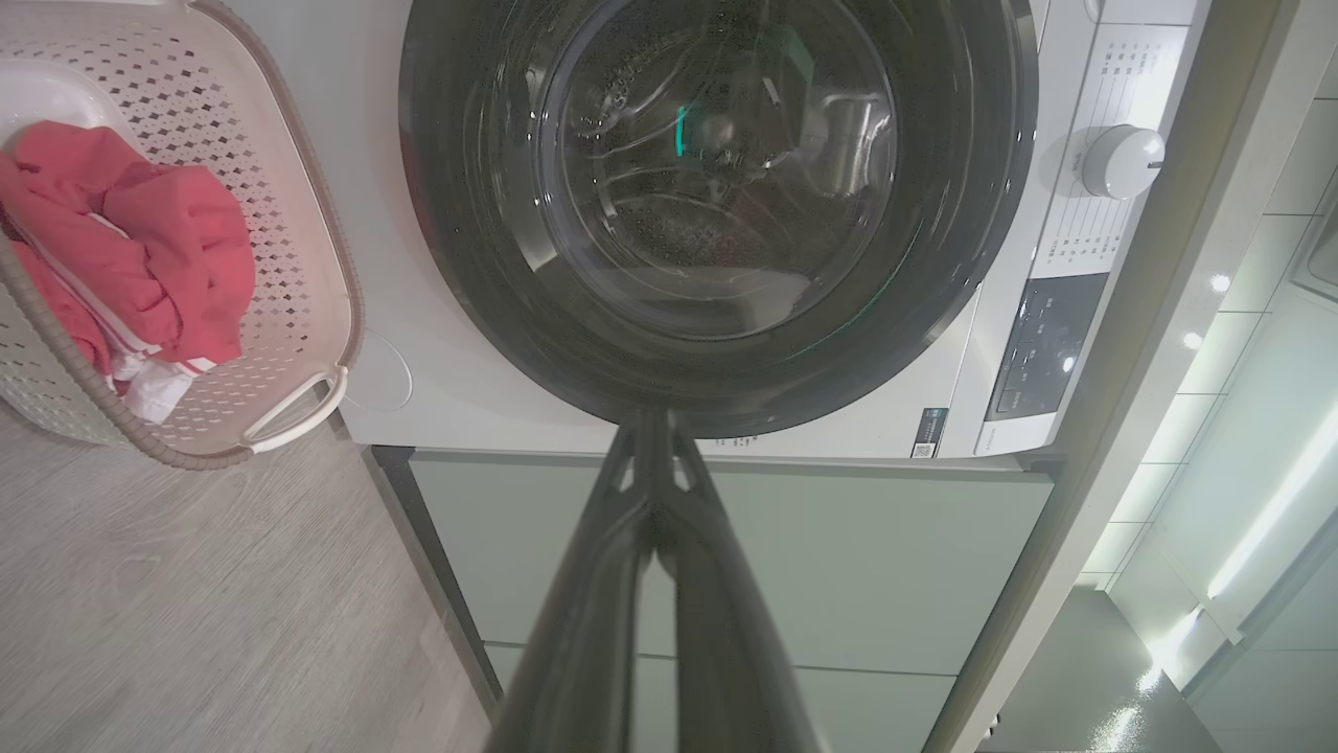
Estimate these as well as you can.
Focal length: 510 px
Query: With the camera at the origin and axes x right, y down, z forward, what are the coordinates of the white dial in m?
Result: (0.364, -0.188, 0.394)
